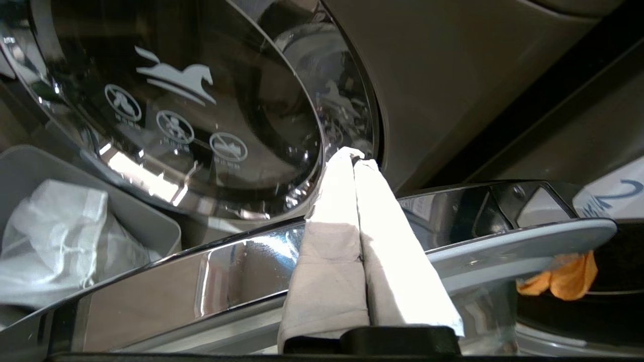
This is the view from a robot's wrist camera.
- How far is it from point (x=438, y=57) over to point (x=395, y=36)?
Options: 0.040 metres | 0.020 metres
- 0.040 metres
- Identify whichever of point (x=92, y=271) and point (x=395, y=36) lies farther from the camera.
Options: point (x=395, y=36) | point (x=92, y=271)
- point (x=92, y=271)
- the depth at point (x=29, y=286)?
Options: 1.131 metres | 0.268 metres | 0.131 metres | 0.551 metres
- 0.551 metres
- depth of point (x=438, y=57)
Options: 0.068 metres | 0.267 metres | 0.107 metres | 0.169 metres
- 0.267 metres
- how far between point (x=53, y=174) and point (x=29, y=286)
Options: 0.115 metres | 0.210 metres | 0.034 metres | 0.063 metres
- 0.210 metres
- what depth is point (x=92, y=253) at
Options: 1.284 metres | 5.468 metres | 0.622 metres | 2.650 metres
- 0.622 metres
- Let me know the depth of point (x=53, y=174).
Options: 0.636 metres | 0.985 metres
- 0.636 metres
